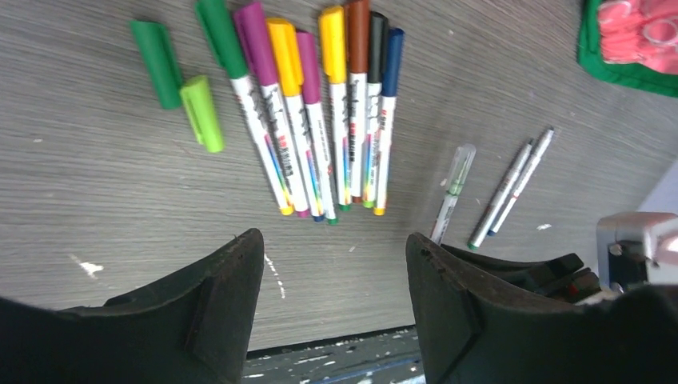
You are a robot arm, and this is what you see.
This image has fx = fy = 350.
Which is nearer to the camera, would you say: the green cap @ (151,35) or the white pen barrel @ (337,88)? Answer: The green cap.
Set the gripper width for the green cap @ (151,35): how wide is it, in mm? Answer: ~15 millimeters.
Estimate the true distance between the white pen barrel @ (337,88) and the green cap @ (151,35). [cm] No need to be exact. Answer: ~10 centimeters.
